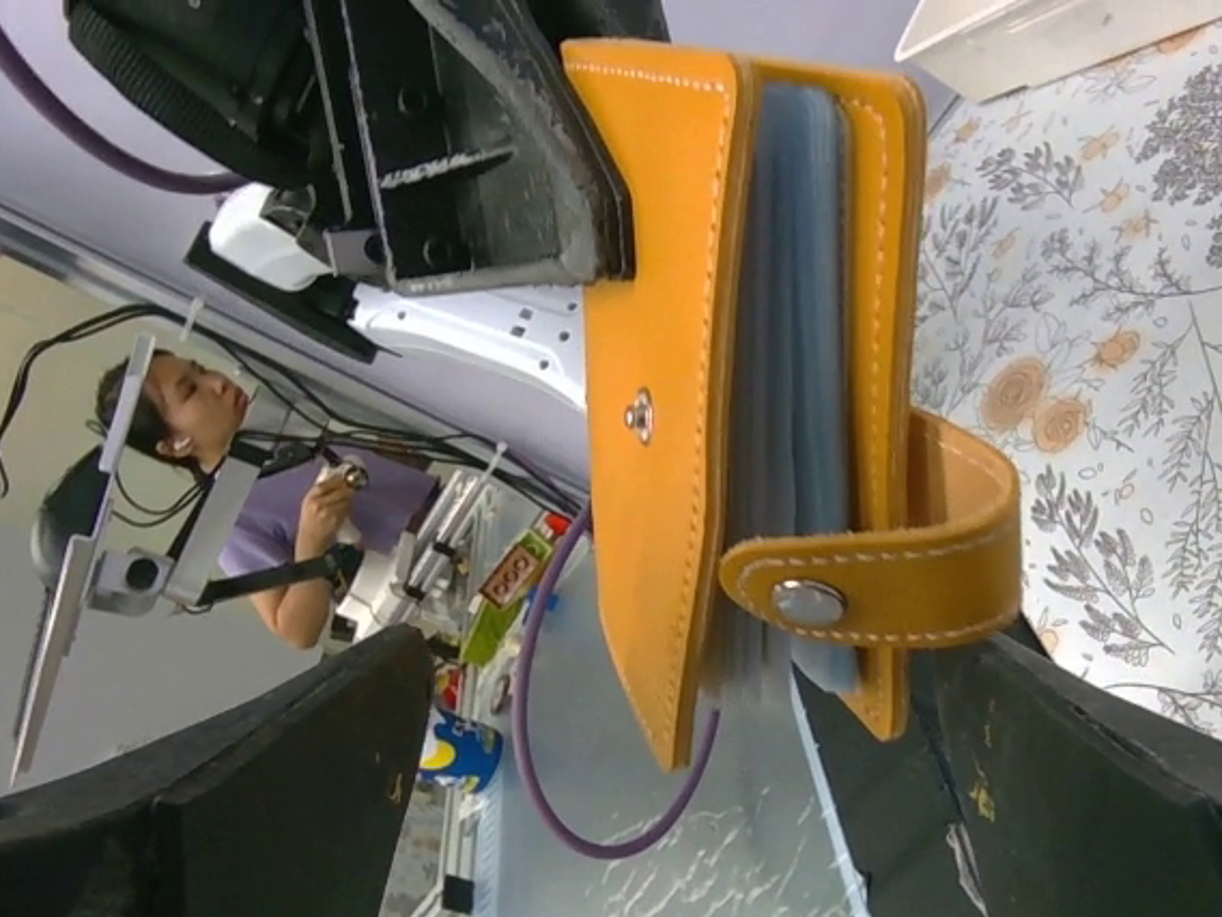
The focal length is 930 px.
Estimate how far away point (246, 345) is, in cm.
74.0
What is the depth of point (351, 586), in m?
1.40
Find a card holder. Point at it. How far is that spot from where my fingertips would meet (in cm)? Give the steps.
Where the fingertips would meet: pixel (681, 642), depth ≈ 14.9 cm
Card holder: pixel (870, 575), depth ≈ 11.2 cm
Forward = object depth − fingertip depth = 11.2 − 14.9 = -3.7 cm
Right of the fingertips ≈ 2.3 cm
Down from the fingertips ≈ -1.2 cm
Total distance = √(forward² + right² + down²) = √((-3.7)² + 2.3² + (-1.2)²) = 4.5 cm
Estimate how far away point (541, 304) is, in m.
0.49
